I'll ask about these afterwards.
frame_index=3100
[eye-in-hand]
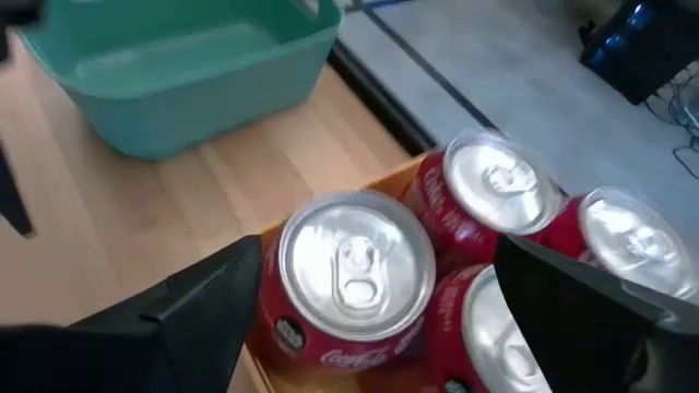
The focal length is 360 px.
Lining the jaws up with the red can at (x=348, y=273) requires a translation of 12 millimetres left and 11 millimetres down.
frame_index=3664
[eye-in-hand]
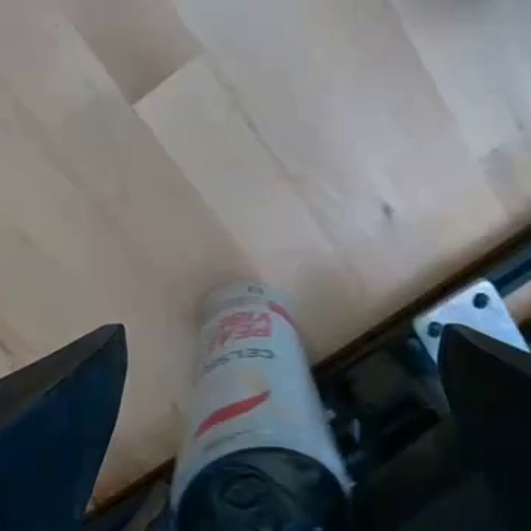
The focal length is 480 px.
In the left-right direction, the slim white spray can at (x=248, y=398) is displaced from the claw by 11 millimetres left.
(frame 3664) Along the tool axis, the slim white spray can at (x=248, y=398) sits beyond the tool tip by 45 millimetres.
